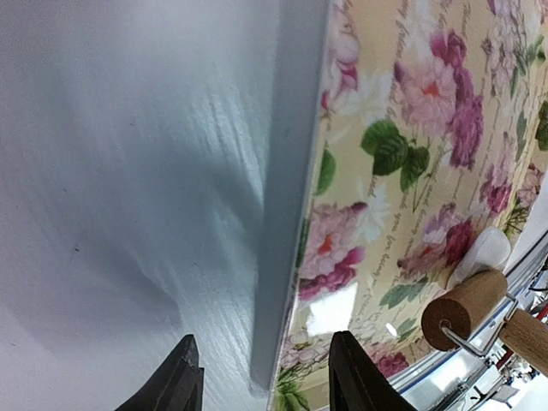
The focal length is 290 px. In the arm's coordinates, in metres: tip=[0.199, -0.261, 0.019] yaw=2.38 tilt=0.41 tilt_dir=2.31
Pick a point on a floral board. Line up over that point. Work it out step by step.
Floral board: pixel (434, 115)
Spot straight below the gripper: (248, 311)
Error right in the picture ≈ 0.076 m
Error up in the picture ≈ 0.074 m
Picture right, in the arm's axes = (cos(yaw), sin(yaw)) = (cos(2.38), sin(2.38)) = (-0.724, 0.690)
Picture up, in the arm's axes = (-sin(yaw), cos(yaw)) = (-0.690, -0.724)
Move = error right × picture right + error up × picture up = 0.076 × (-0.724, 0.690) + 0.074 × (-0.690, -0.724) = (-0.106, -0.001) m
Target = tip + move = (0.199, -0.261) + (-0.106, -0.001) = (0.093, -0.262) m
Length of the move = √((-0.106)² + (-0.001)²) = 0.106 m
Lined up already (within 0.02 m)? 0.106 ≥ 0.02, so no
